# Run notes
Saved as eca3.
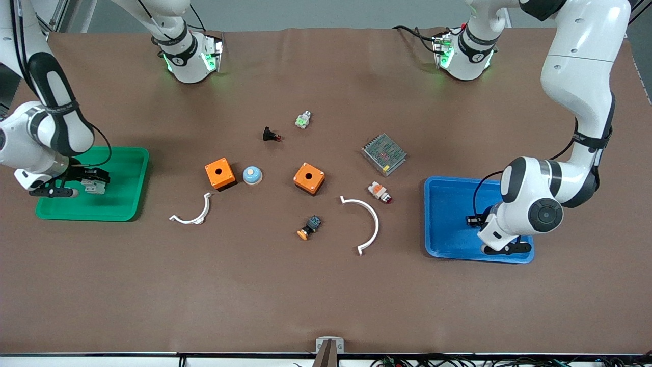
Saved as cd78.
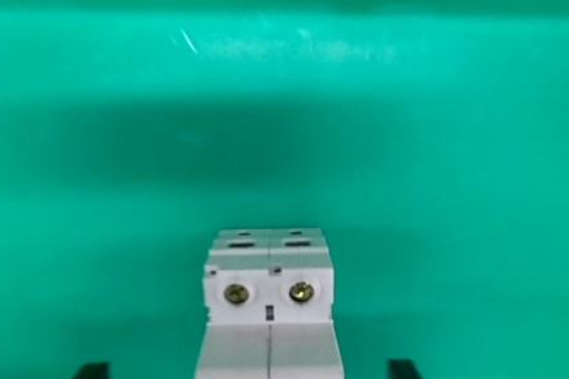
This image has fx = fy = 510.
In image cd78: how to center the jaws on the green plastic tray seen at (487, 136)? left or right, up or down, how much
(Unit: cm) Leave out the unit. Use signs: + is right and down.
[8, -8]
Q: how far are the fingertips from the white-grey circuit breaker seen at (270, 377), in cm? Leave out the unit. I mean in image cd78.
5
